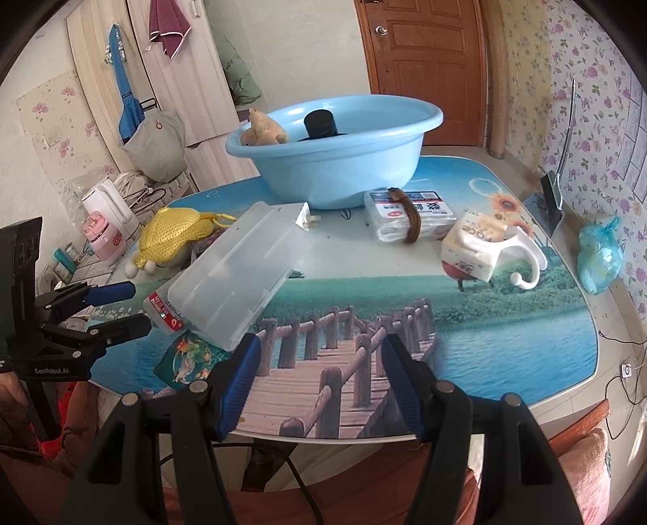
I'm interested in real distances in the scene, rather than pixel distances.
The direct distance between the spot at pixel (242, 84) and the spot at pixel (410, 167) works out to 1.214 m.
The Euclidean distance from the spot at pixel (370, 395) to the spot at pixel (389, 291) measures 0.079 m.
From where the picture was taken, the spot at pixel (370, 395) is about 0.133 m away.
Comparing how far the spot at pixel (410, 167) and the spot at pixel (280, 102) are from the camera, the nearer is the spot at pixel (410, 167).
